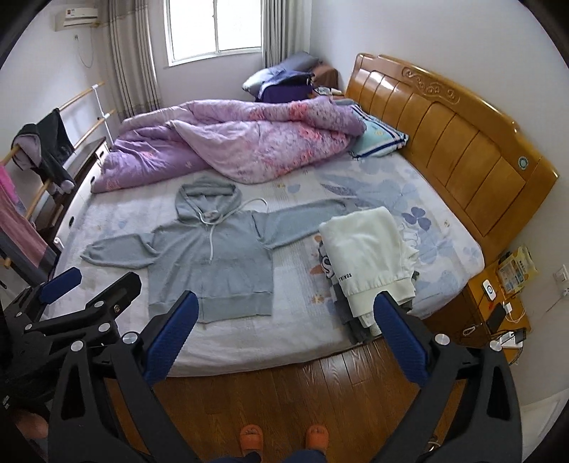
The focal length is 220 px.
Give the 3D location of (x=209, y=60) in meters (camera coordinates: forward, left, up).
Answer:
(2.403, 1.149, 2.593)

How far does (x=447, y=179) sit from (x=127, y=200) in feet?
5.592

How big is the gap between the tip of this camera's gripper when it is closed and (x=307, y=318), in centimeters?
52.9

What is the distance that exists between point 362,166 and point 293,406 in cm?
129.2

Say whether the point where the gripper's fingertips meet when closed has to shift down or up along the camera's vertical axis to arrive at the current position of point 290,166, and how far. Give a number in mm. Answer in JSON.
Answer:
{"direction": "up", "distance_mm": 348}

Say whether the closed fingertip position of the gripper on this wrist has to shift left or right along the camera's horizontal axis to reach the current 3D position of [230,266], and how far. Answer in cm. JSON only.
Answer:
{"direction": "left", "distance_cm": 18.6}

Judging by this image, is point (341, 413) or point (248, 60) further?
point (248, 60)

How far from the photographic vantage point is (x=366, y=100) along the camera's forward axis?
57.11 inches

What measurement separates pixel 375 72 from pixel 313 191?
1282 millimetres

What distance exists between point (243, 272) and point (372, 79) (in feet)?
5.630

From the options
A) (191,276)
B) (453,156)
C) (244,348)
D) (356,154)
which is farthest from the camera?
(356,154)

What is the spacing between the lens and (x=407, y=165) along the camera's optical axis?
115.1cm

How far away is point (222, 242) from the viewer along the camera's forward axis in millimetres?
769

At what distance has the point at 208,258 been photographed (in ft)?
2.380

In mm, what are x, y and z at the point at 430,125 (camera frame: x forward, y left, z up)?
(938, -830, 602)

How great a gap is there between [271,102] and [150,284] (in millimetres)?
2146

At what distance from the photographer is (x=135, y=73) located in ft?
6.704

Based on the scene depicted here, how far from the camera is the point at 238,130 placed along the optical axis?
1.074 meters

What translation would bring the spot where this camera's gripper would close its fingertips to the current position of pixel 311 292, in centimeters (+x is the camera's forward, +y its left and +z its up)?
(53.1, -8.0, -15.3)

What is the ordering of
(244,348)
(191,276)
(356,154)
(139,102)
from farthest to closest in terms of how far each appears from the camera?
(139,102) → (356,154) → (191,276) → (244,348)

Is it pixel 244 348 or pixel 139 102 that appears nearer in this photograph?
pixel 244 348

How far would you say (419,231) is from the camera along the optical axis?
0.828m

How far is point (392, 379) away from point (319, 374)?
402mm

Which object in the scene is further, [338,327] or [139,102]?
[139,102]

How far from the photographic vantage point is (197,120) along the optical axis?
52.29 inches

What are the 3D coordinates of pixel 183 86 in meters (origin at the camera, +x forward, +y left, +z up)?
(2.572, 1.587, 2.245)

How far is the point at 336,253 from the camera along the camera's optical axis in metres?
0.593
